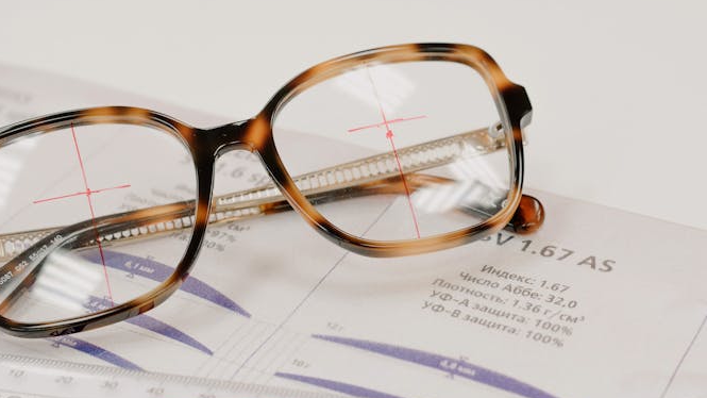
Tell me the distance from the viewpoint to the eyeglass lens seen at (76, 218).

Depth: 0.453 m.

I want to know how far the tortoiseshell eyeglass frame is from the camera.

Roughly 0.453 m from the viewpoint.

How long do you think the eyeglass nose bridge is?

0.017 m or so.

